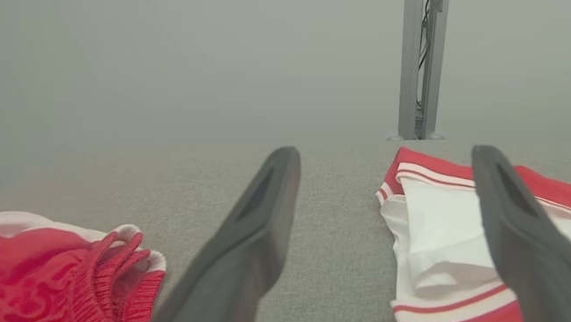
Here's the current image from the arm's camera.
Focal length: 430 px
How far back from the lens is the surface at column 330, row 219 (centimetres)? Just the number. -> 34.7
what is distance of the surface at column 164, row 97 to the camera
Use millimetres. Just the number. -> 789
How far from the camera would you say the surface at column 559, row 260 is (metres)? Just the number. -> 0.065
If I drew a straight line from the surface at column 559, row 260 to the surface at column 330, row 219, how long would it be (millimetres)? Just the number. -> 284
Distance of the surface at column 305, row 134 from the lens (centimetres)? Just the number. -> 78.6
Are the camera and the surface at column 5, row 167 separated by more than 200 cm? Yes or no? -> No
